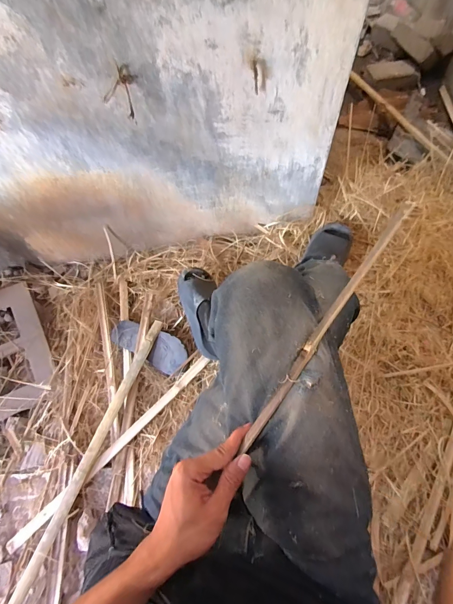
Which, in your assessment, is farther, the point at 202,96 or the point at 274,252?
the point at 274,252

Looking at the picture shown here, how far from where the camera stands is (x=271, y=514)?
383 mm

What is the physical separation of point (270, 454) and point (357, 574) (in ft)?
0.599

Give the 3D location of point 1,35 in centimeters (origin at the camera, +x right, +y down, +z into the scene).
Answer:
(-35.8, -42.5, 53.4)

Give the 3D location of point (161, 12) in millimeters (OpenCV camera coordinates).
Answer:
(-102, -458, 530)

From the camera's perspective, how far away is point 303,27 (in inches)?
22.08

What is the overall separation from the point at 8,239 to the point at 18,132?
1.277ft

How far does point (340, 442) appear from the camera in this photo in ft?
1.168

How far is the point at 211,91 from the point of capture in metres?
0.643

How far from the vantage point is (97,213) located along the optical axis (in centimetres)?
92.3

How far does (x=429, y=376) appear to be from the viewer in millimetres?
815

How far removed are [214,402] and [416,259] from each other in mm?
764

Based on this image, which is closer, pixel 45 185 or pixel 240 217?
pixel 45 185

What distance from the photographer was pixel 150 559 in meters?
0.306

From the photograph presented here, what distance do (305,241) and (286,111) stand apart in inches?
15.65

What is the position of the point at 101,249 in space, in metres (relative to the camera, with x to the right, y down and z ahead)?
(-0.408, -0.168, 1.065)

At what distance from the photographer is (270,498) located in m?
0.383

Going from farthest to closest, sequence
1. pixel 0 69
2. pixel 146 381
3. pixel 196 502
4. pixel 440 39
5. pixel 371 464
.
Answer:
pixel 440 39
pixel 146 381
pixel 371 464
pixel 0 69
pixel 196 502

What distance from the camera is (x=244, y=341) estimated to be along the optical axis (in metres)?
0.345

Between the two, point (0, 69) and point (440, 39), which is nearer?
point (0, 69)

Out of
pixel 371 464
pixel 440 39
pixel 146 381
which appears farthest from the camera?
pixel 440 39

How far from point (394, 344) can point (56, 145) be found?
95.2 centimetres

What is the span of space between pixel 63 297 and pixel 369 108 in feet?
4.441
